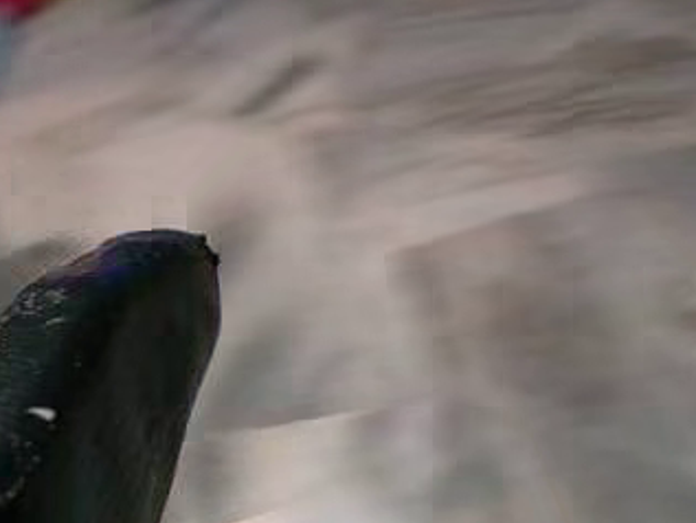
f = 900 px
Depth estimate for pixel (486, 519), please. Answer: 938 mm
How far away does pixel (431, 475) sit from the point where this was shot? Answer: 986 mm
How far is pixel (146, 271) from where the picture was taken? Answer: 84 mm
Please report how much more distance separates the camera from pixel (470, 440) than from pixel (159, 313). Answer: 928 mm
camera to pixel (352, 427) distance pls Answer: 1053 mm
What's the camera's distance to pixel (308, 486)? Answer: 1005 mm
Checking: how far is pixel (486, 519) from pixel (431, 475)? Answer: 80 mm
